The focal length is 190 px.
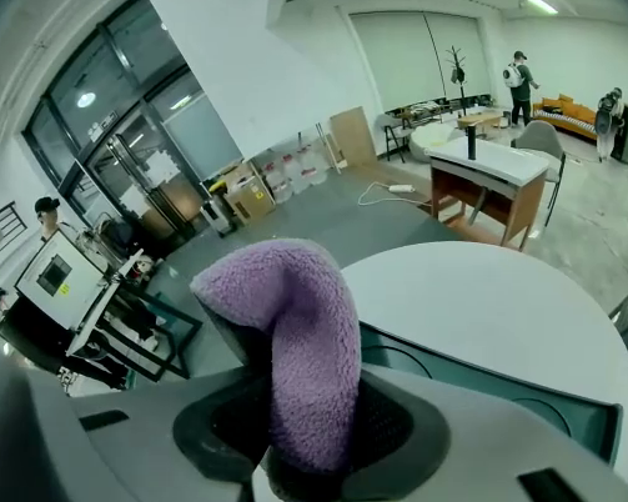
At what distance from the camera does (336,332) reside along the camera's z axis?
0.07m

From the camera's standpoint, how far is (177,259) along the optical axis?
2889mm

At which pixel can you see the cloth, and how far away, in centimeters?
[297,346], 7.2 centimeters

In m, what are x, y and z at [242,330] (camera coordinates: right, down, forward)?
(-0.036, 0.039, 0.085)

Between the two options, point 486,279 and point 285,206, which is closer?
point 486,279

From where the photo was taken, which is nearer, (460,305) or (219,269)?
(219,269)

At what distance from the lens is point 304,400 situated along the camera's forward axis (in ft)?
0.20

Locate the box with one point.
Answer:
[521, 397]

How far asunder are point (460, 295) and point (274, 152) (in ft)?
8.97

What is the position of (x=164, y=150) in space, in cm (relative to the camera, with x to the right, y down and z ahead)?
(-244.8, -172.1, 247.4)

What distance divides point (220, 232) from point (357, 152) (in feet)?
8.36

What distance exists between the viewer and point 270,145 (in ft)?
8.27

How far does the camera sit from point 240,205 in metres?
2.41

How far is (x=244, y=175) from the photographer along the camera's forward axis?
8.088 ft

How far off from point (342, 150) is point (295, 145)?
0.92 m

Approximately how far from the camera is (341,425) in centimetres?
5.8

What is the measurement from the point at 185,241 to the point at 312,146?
9.827ft

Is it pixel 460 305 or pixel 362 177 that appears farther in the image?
pixel 362 177

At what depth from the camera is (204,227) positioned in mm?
3372
